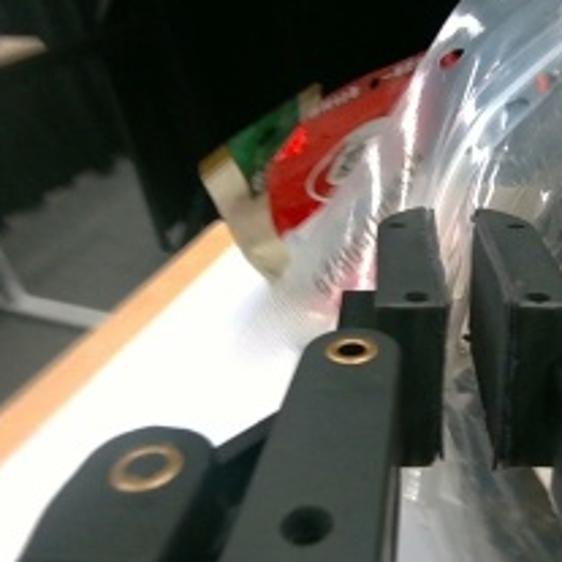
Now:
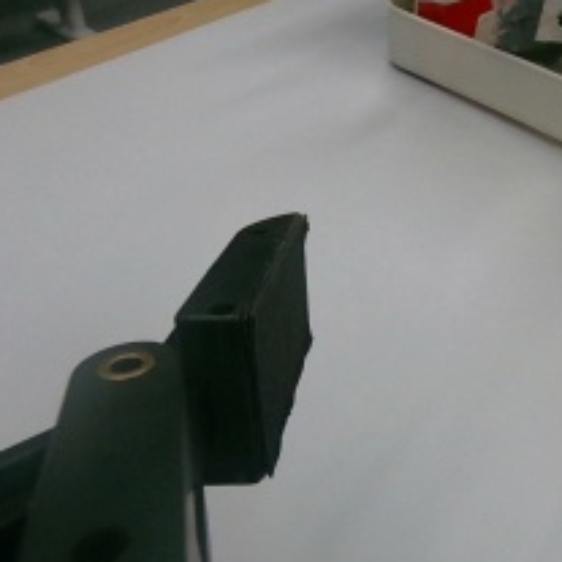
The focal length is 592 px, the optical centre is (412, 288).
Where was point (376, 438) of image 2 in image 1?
out of view
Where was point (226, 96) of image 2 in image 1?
hidden
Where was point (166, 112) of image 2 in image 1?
hidden
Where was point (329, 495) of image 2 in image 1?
out of view
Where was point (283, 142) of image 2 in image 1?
hidden
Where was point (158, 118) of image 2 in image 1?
hidden
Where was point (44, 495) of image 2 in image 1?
on the gripper
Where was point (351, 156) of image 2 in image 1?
hidden
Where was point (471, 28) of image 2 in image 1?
hidden
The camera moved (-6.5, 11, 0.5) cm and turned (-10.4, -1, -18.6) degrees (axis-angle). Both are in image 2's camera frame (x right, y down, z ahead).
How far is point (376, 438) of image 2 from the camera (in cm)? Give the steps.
Match in image 1: out of view, so can't triangulate
Depth by eye: about 25.0 cm
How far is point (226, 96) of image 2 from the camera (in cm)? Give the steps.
Match in image 1: hidden, so can't triangulate
Depth by eye: about 41.5 cm
